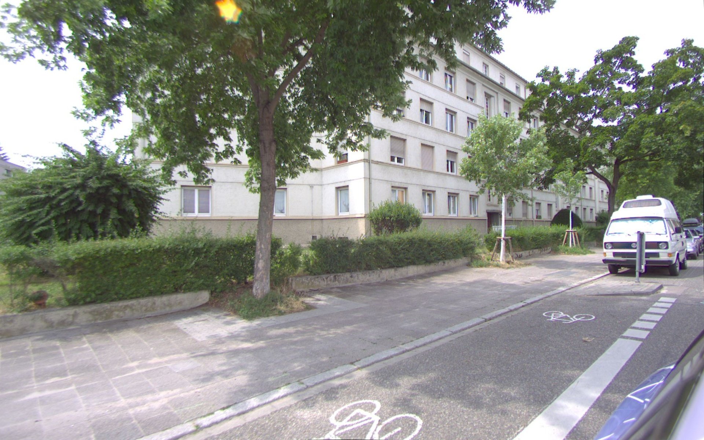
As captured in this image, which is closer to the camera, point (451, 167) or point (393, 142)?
point (393, 142)

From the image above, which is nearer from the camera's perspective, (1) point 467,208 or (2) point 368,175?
(2) point 368,175

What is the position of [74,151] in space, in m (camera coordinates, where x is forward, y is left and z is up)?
(10.60, 7.93, 1.78)

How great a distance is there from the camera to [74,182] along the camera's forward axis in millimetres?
8340

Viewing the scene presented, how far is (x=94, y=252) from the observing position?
5.92 metres

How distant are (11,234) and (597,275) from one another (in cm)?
1622

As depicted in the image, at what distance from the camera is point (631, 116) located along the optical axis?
71.9 feet

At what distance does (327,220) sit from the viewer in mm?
22968

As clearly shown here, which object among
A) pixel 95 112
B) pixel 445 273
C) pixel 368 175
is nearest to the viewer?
pixel 95 112

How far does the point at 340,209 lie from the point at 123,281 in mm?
16534

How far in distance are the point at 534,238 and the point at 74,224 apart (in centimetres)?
1917

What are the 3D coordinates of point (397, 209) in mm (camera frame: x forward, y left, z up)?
(15003, -2061, 254)

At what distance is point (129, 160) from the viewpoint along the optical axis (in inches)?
401

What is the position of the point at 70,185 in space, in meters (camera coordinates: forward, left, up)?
(8.32, 6.33, 0.67)

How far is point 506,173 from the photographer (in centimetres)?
1408

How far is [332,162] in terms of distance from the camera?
2261 centimetres

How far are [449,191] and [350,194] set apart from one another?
8.83 meters

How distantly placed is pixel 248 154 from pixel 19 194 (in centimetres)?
597

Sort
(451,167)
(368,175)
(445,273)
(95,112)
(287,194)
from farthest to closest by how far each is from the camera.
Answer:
(451,167), (287,194), (368,175), (445,273), (95,112)

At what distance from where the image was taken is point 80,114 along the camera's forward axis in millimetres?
5245

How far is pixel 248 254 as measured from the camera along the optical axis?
25.9ft

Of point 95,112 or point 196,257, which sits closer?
point 95,112

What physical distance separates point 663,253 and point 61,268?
14.9 metres
